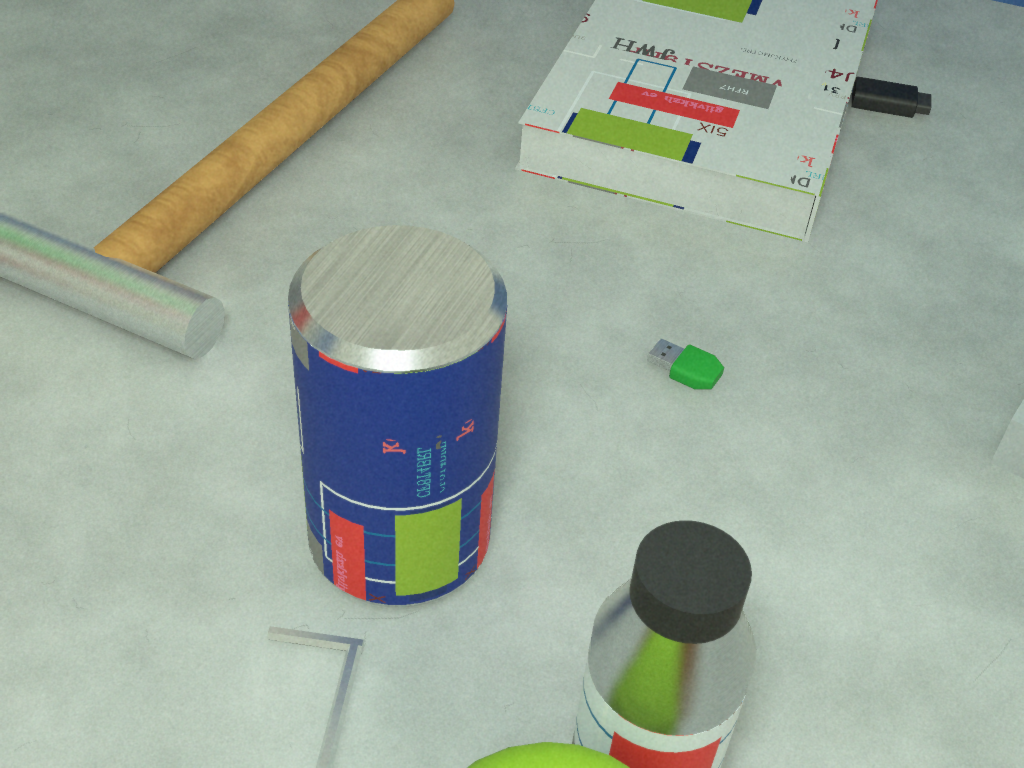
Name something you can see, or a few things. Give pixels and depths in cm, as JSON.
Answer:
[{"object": "can", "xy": [398, 409], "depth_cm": 37.6}, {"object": "USB stick", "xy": [687, 364], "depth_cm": 53.5}]

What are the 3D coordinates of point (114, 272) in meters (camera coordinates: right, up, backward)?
(-0.163, 0.046, -0.527)

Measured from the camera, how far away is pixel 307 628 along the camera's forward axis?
441 mm

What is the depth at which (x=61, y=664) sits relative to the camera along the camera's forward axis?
16.75 inches

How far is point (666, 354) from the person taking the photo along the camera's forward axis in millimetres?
541

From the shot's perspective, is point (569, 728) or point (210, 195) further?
point (210, 195)

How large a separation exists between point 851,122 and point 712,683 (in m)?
0.435

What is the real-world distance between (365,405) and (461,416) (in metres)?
0.031

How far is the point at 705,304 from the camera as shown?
575 millimetres

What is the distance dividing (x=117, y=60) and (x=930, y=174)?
433 mm

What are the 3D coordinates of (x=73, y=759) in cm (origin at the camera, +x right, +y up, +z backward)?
(-13.7, -11.7, -40.2)

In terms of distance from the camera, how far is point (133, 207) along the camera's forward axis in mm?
600

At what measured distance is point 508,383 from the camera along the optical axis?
1.745 ft

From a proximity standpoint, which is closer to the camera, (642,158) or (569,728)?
(569,728)

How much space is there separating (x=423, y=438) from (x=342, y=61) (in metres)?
0.329

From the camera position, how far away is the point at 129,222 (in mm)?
553

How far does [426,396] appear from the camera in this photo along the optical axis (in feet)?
1.227

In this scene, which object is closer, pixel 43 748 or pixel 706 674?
pixel 706 674
